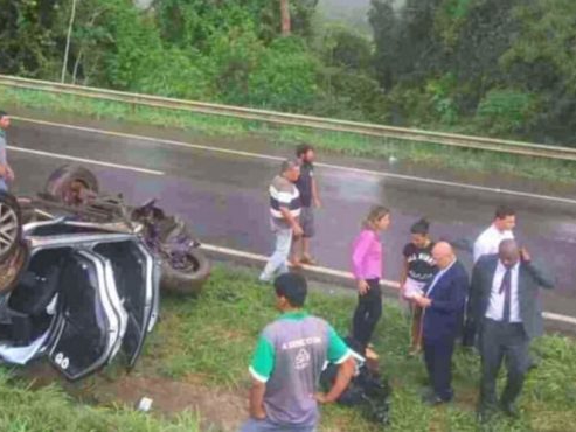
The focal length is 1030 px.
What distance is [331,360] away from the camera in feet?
18.9

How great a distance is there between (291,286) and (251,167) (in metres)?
10.5

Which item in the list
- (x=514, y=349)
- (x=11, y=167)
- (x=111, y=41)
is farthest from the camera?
(x=111, y=41)

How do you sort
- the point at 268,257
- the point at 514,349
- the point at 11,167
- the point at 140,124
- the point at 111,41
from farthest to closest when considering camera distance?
the point at 111,41, the point at 140,124, the point at 11,167, the point at 268,257, the point at 514,349

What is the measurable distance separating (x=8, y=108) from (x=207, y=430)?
1379 cm

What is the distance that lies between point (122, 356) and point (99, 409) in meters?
1.32

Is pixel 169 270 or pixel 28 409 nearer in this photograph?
pixel 28 409

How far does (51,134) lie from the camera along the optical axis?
57.3 feet

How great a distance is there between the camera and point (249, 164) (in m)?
16.2

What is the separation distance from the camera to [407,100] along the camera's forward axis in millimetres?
35338

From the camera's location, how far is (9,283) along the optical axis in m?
7.08

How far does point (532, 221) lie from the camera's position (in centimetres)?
1393

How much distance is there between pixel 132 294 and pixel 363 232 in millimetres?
1975

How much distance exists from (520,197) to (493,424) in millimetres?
8011

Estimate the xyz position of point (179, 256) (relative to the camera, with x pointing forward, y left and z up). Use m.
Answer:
(9.67, 1.03, -0.38)

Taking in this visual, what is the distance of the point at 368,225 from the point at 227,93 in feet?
69.9

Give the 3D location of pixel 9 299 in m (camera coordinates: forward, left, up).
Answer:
(7.57, 2.07, -0.62)

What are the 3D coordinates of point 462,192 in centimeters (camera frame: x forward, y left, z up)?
(1559, -261, 36)

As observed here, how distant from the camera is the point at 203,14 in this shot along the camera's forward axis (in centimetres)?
3400

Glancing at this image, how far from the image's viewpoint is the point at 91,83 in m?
29.3

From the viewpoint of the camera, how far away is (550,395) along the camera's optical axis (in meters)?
8.33

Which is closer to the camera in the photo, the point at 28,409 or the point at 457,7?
the point at 28,409

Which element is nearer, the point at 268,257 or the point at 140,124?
the point at 268,257
